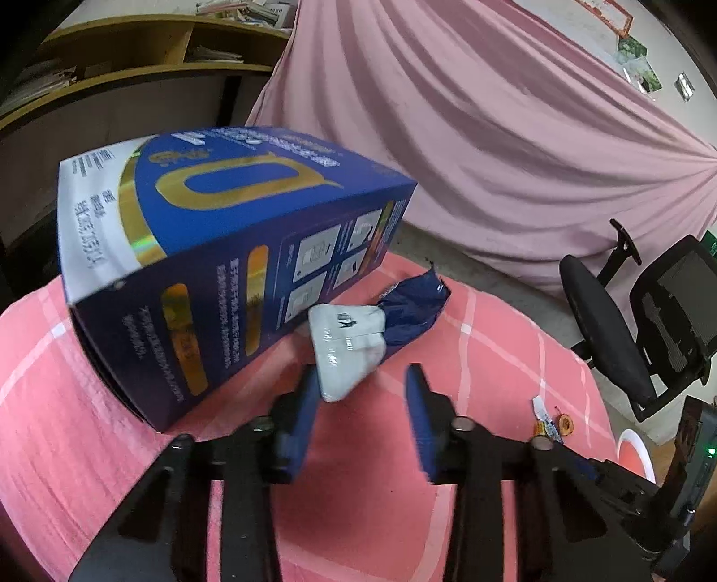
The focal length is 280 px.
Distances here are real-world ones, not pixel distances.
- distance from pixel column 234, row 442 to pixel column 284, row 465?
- 15 mm
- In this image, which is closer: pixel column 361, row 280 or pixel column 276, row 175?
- pixel column 276, row 175
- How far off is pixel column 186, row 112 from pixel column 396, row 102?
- 819 mm
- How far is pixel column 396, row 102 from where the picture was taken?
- 695 mm
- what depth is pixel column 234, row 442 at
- 62 mm
